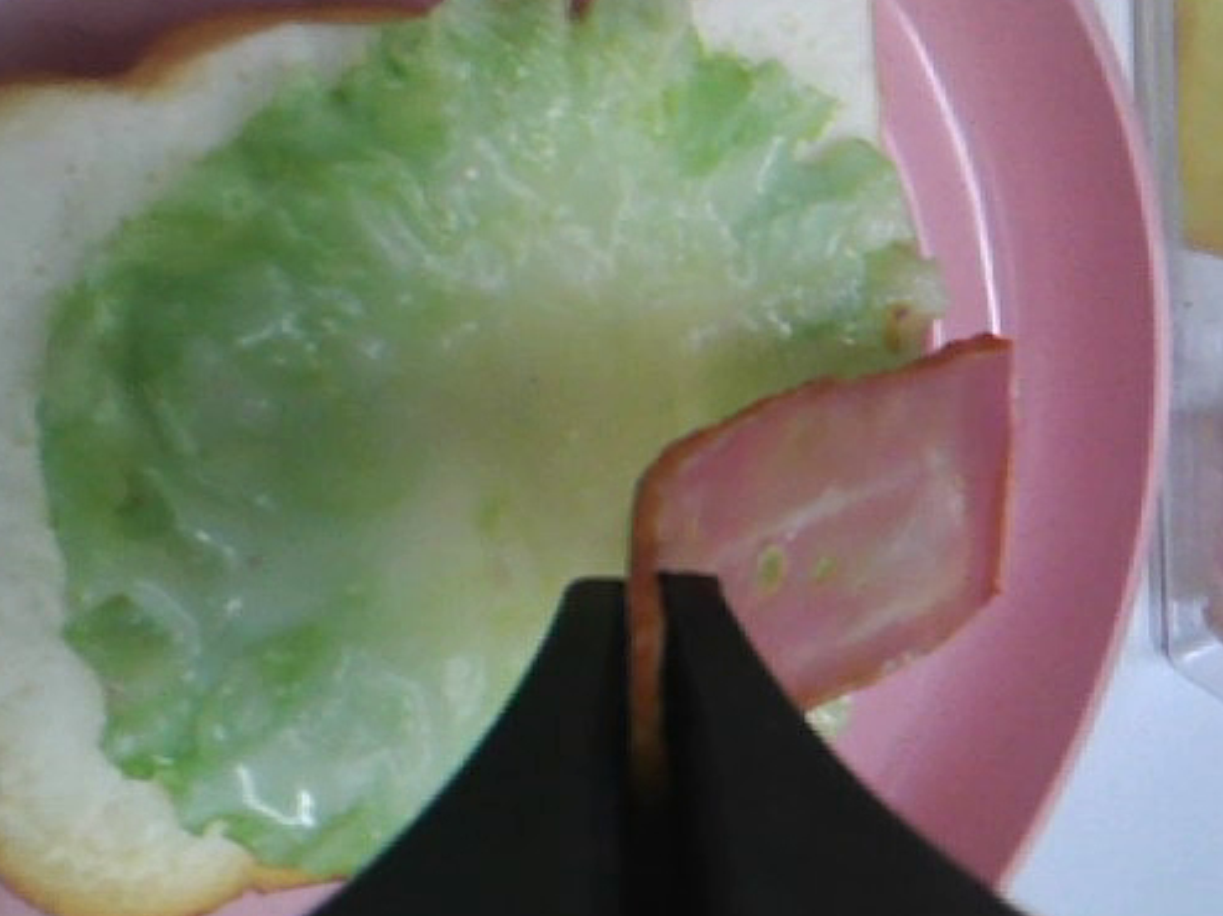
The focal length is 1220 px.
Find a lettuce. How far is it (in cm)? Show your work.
Position in the image: (360, 392)
Edges: (99, 679), (759, 65)
Apparent size = √((759 - 99)² + (679 - 65)²) = 901 px
Physical size ≈ 10.4 cm
Depth = focal length · physical size / apparent size = 1220 · 10.4 / 901 = 14.1 cm
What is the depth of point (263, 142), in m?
0.127
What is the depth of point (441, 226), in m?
0.137
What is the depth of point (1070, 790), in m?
0.258
